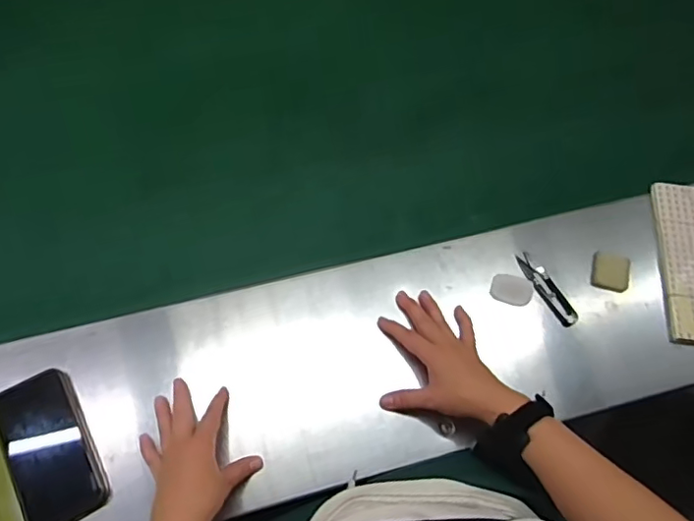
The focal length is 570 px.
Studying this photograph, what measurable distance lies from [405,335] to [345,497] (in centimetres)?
20.2

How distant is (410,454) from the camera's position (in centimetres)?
60.3

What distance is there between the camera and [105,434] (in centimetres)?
60.1

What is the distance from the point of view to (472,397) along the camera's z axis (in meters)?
0.576

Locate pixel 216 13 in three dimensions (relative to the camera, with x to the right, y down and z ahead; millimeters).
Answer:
(-179, -339, 783)

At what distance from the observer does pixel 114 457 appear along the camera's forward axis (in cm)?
59.4

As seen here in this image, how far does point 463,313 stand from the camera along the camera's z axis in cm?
67.1

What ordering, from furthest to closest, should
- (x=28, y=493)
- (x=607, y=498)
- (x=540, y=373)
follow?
1. (x=540, y=373)
2. (x=28, y=493)
3. (x=607, y=498)

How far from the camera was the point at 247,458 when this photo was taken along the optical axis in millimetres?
586

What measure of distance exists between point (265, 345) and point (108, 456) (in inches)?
7.78

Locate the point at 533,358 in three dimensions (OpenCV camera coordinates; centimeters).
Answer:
(21.4, 11.2, 65.6)

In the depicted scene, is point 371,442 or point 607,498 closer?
point 607,498

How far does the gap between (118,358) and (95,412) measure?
2.43 inches

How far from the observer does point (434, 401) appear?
23.52 inches

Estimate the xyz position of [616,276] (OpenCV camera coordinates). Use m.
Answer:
(0.331, 0.020, 0.700)

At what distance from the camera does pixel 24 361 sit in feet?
2.067

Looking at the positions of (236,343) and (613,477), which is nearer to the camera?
(613,477)

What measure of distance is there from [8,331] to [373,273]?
1.415 feet

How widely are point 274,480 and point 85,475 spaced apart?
19.1cm

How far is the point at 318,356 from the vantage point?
65.5cm

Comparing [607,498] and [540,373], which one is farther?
[540,373]

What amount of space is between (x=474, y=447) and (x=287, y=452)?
0.652ft

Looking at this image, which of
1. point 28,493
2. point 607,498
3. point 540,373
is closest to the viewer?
point 607,498
